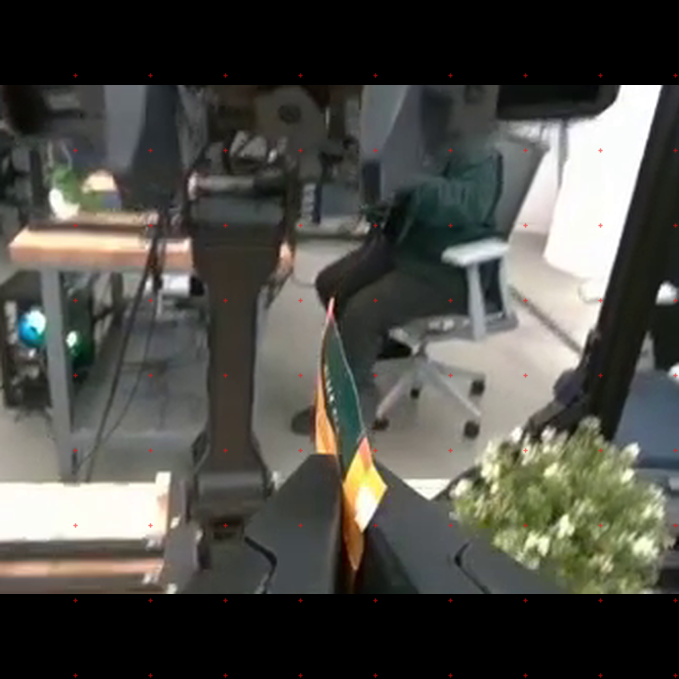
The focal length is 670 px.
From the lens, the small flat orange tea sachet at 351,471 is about 0.3 feet away.
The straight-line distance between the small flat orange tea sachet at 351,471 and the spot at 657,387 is 6.1 feet.
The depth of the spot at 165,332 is 9.8 feet.
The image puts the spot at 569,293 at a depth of 14.3 feet.
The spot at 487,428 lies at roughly 9.0 feet from the camera.
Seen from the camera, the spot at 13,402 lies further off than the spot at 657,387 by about 2.3 feet.
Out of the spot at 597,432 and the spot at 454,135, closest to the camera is the spot at 454,135.
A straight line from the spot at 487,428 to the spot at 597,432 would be 7.0 feet long.
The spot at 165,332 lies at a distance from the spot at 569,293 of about 8.7 feet.
